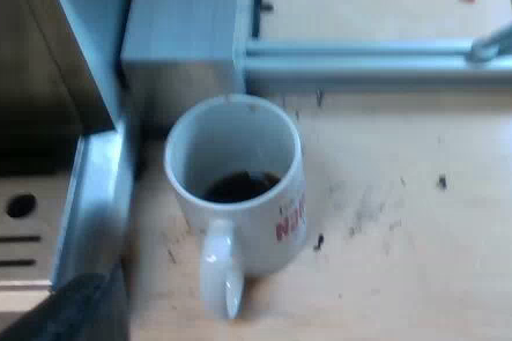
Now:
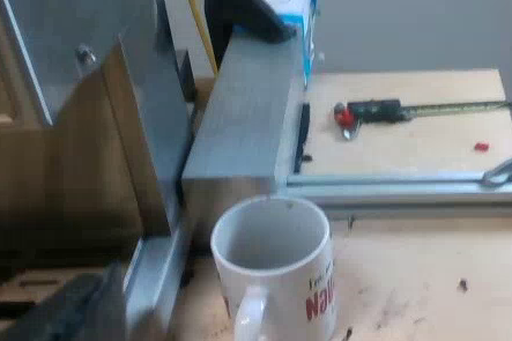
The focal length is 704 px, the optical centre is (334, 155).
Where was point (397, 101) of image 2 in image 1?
out of view
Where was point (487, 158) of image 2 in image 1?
[474, 13]
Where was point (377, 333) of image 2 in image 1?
[350, 240]
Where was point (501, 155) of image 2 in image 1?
[489, 9]
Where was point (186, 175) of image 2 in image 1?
[126, 56]
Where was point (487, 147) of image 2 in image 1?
out of view
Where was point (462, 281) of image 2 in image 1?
[442, 177]
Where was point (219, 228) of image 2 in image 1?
[172, 144]
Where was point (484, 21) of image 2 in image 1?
out of view
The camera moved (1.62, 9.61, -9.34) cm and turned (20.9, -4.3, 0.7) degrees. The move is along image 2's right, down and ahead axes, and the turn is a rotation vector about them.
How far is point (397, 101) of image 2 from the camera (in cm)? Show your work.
In image 1: out of view, so can't triangulate
Estimated depth ≈ 77.4 cm
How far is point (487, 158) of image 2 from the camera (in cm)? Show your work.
In image 1: (474, 13)
Lens distortion: small
With the camera's turn undone = (474, 13) rotated by (-20.9, 4.3, -0.7) degrees = (529, 271)
Disparity in y = 271 - 158 = 113 px
Pixels from centre = 271 - 155 = 116 px
Depth = (focal length * move down - pixels from centre * move ahead) / disparity = (704 * 9.61 - 116 * (-9.34)) / 113 = (6765.44 - (-1083.44)) / 113 = 7848.88 / 113 = 69.5 cm
